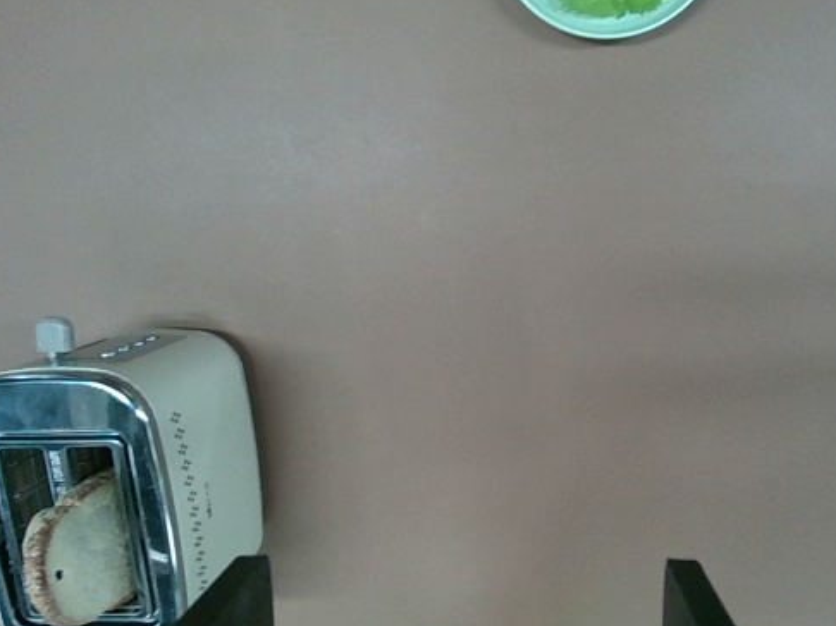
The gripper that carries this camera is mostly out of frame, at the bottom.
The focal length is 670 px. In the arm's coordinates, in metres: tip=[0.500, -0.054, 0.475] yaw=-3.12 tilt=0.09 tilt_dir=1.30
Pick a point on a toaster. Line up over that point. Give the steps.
Toaster: at (150, 405)
Spot straight below the gripper: (512, 325)
Error right in the image: about -0.263 m
Error up in the image: about -0.033 m
Image right, in the arm's axes = (cos(yaw), sin(yaw)) = (cos(-3.12), sin(-3.12)) = (-1.000, -0.022)
Image up, in the arm's axes = (-sin(yaw), cos(yaw)) = (0.022, -1.000)
Move = error right * image right + error up * image up = -0.263 * (-1.000, -0.022) + (-0.033) * (0.022, -1.000) = (0.262, 0.039) m
Goal = tip + move = (0.500, -0.054) + (0.262, 0.039) = (0.762, -0.015) m
Distance to move = sqrt(0.262^2 + 0.039^2) = 0.265 m
Lined up before moving (within 0.02 m)? 0.265 >= 0.02, so no
